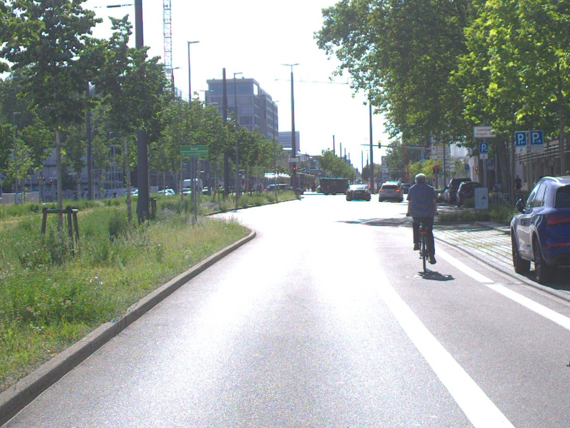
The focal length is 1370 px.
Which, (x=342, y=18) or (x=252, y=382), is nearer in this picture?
(x=252, y=382)

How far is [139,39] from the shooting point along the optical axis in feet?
121

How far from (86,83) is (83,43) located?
3.80ft

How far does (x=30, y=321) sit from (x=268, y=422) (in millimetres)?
5779

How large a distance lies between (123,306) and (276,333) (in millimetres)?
2909

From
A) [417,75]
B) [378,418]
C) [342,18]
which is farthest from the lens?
[342,18]

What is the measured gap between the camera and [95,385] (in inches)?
437

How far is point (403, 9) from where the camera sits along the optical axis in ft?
231

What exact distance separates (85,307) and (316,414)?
18.3 ft

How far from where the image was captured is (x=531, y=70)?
126 ft

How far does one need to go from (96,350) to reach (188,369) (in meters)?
0.98

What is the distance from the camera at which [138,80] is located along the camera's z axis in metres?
36.7

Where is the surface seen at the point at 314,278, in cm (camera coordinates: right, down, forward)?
(53, 114, 2459)

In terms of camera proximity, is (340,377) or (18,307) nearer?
(340,377)

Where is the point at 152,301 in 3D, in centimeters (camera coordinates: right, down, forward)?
(-174, 114, 1805)

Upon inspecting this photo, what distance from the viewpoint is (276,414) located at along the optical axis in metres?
9.59

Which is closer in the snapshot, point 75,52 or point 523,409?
point 523,409

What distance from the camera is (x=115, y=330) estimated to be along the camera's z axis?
14.2m

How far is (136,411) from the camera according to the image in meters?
9.81

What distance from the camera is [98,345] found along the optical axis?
42.2 ft

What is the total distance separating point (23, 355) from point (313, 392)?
2.89 metres

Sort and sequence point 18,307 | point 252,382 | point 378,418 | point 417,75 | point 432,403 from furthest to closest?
point 417,75 > point 18,307 > point 252,382 > point 432,403 > point 378,418

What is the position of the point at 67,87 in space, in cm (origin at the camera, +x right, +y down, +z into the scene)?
(-406, -234, 2564)
